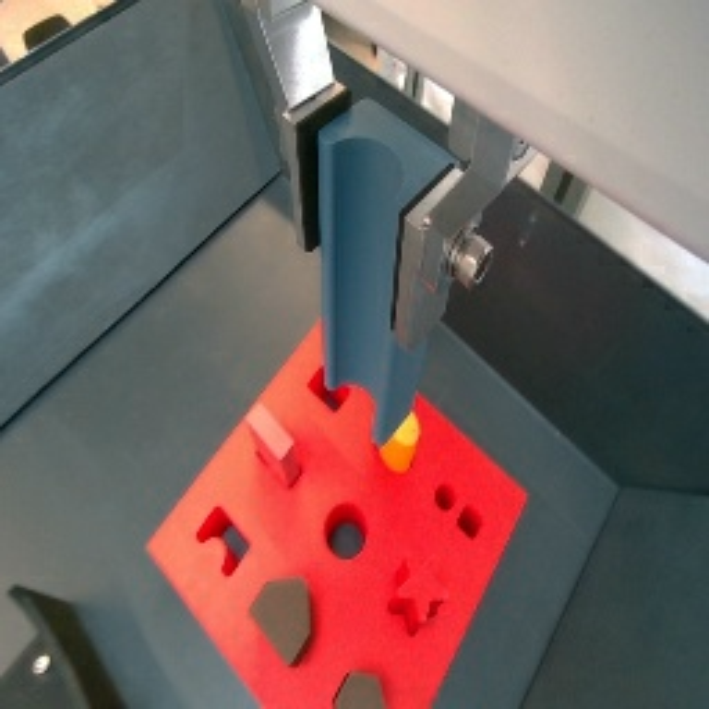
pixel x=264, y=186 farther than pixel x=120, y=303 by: 0.088 m
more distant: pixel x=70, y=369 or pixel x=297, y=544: pixel x=70, y=369
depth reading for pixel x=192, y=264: 0.532 m
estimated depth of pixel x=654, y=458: 0.380 m
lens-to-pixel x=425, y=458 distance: 0.385 m
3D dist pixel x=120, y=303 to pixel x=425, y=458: 0.366 m
